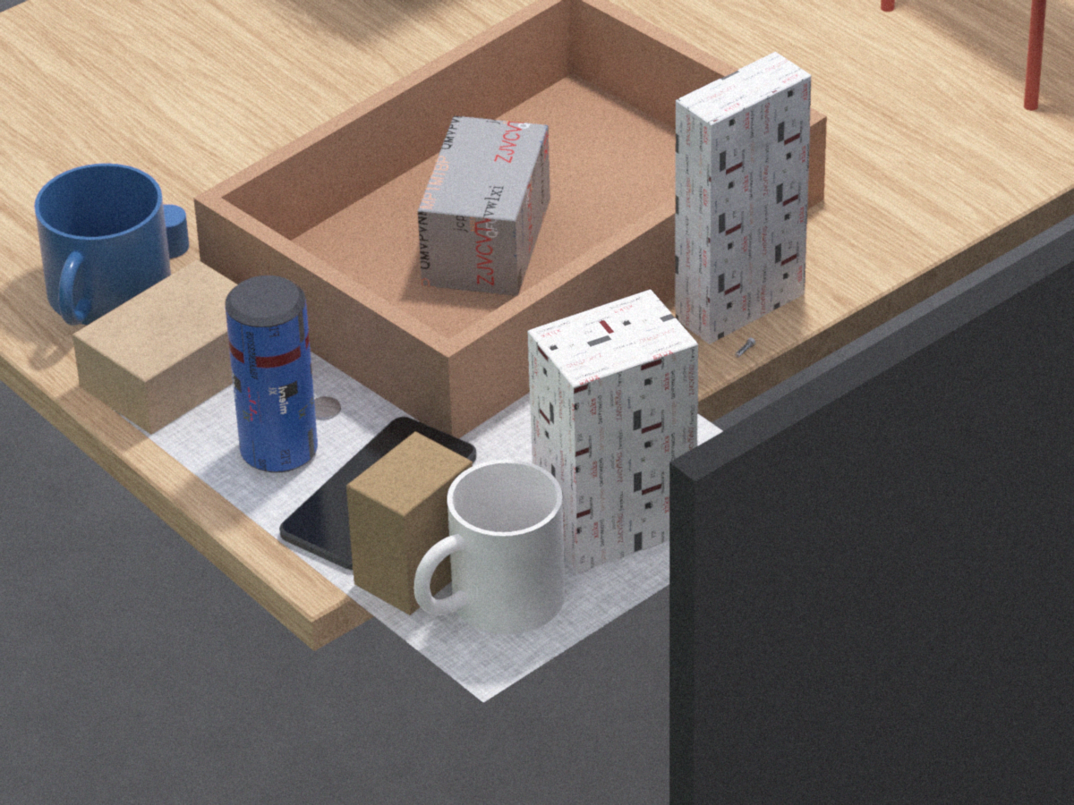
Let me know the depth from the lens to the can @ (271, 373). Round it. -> 2.4 metres
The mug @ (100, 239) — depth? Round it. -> 2.5 metres
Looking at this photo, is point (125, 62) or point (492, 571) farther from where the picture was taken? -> point (125, 62)
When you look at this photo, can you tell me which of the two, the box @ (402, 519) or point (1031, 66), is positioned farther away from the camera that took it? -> point (1031, 66)
